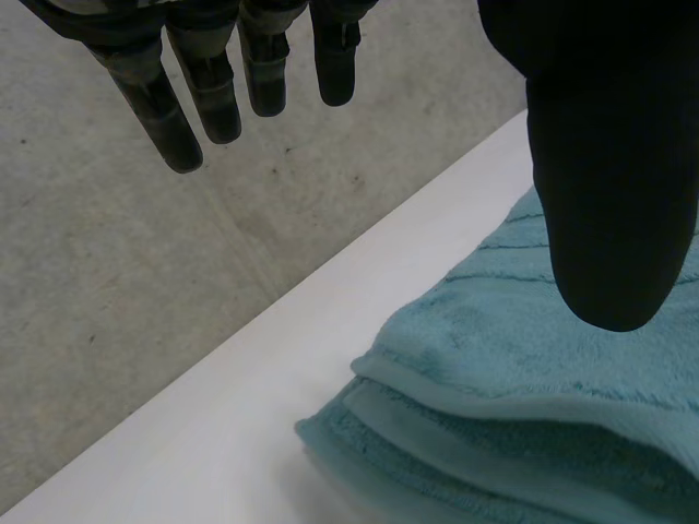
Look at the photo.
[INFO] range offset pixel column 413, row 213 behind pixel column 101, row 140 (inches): 5.3
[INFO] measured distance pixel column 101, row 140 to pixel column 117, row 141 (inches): 0.7
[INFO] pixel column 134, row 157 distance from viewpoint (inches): 20.4
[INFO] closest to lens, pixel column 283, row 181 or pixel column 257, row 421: pixel column 257, row 421
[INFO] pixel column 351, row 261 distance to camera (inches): 23.0
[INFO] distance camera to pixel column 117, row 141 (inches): 20.0
